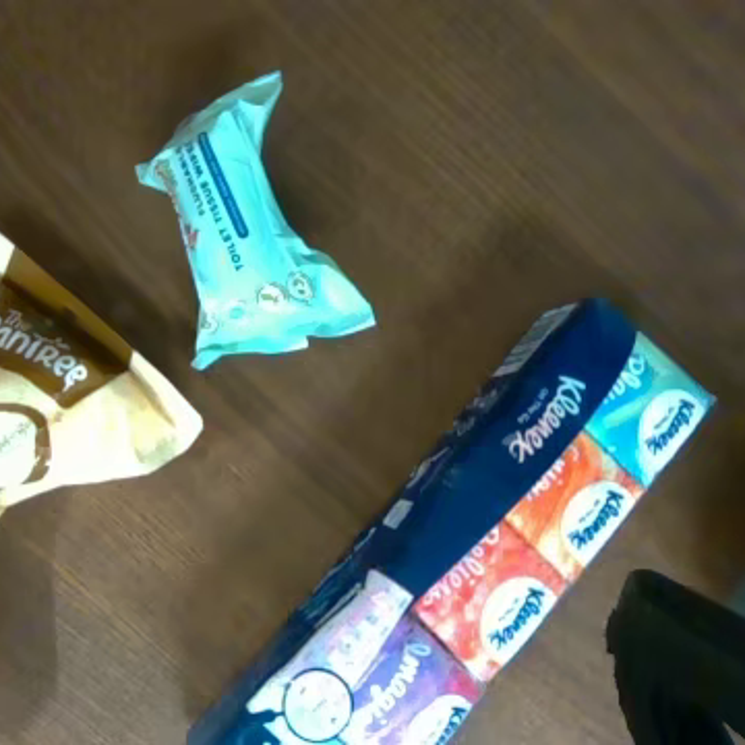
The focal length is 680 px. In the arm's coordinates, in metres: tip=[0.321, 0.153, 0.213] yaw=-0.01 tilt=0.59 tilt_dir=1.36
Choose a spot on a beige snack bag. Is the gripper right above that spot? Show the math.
Beige snack bag: pixel (46, 412)
Where the gripper would land: (222, 501)
Gap right in the picture ≈ -0.072 m
Gap up in the picture ≈ 0.038 m
Picture right, in the arm's axes = (cos(yaw), sin(yaw)) = (cos(-0.01), sin(-0.01)) = (1.000, -0.010)
Picture up, in the arm's axes = (-sin(yaw), cos(yaw)) = (0.010, 1.000)
Move = gap right · picture right + gap up · picture up = -0.072 · (1.000, -0.010) + 0.038 · (0.010, 1.000) = (-0.072, 0.039) m
Goal = tip + move = (0.321, 0.153) + (-0.072, 0.039) = (0.249, 0.192) m
Distance to move = √((-0.072)² + 0.039²) = 0.082 m
Lined up (within 0.02 m)? 0.082 ≥ 0.02, so no
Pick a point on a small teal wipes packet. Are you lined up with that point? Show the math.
Small teal wipes packet: pixel (276, 292)
Where the gripper would land: (222, 501)
Gap right in the picture ≈ 0.019 m
Gap up in the picture ≈ 0.090 m
Picture right, in the arm's axes = (cos(yaw), sin(yaw)) = (cos(-0.01), sin(-0.01)) = (1.000, -0.010)
Picture up, in the arm's axes = (-sin(yaw), cos(yaw)) = (0.010, 1.000)
Move = gap right · picture right + gap up · picture up = 0.019 · (1.000, -0.010) + 0.090 · (0.010, 1.000) = (0.020, 0.090) m
Goal = tip + move = (0.321, 0.153) + (0.020, 0.090) = (0.341, 0.243) m
Distance to move = √(0.020² + 0.090²) = 0.092 m
Lined up (within 0.02 m)? 0.092 ≥ 0.02, so no
